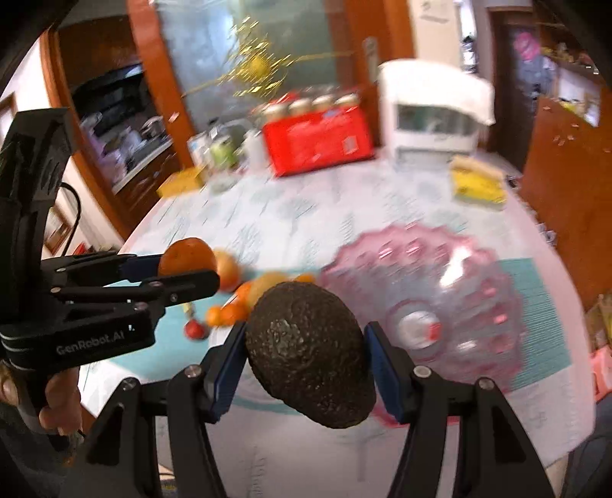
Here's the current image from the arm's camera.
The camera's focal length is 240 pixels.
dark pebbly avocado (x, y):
(310, 352)
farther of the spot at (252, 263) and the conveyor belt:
conveyor belt not found
